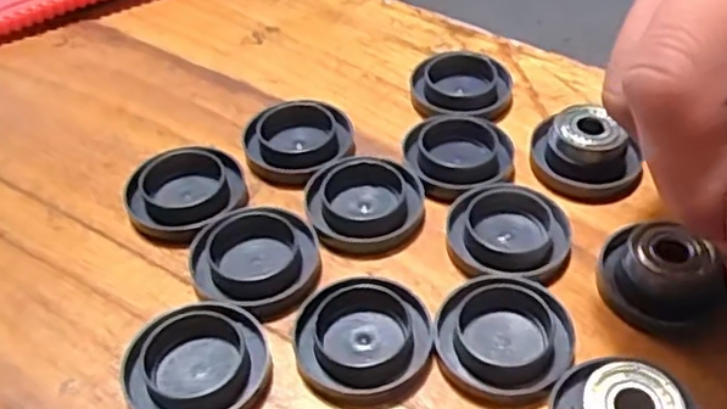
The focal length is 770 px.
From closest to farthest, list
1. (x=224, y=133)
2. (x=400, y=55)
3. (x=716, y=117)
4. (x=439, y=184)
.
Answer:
1. (x=716, y=117)
2. (x=439, y=184)
3. (x=224, y=133)
4. (x=400, y=55)

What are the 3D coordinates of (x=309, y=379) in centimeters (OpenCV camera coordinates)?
(-1.2, 4.1, 18.1)

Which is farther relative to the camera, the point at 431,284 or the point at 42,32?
the point at 42,32

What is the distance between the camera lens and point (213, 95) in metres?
0.260

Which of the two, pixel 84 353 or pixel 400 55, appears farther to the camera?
pixel 400 55

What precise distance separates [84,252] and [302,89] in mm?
90

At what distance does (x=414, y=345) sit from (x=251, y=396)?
0.040 meters

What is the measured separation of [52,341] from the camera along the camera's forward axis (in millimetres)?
193

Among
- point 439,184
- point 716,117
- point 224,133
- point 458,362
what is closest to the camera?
point 716,117

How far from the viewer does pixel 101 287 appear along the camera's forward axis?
0.205 metres

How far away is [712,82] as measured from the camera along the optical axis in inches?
5.30

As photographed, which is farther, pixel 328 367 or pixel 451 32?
pixel 451 32

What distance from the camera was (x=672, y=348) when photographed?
0.184 m

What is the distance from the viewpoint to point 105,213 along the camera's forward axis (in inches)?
8.76

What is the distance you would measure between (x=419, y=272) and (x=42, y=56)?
165 millimetres

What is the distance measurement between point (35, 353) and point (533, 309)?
12.2cm

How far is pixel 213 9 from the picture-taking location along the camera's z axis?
0.300 metres

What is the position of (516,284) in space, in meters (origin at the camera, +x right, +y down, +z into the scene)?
(0.039, 0.020, 0.191)

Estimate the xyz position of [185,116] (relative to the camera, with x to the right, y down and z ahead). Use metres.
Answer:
(-0.058, -0.029, 0.254)

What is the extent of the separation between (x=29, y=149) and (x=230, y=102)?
0.063m

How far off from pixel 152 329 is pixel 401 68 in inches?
5.04

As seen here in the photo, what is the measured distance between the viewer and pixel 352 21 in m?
0.289

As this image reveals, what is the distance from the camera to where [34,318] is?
0.651 ft
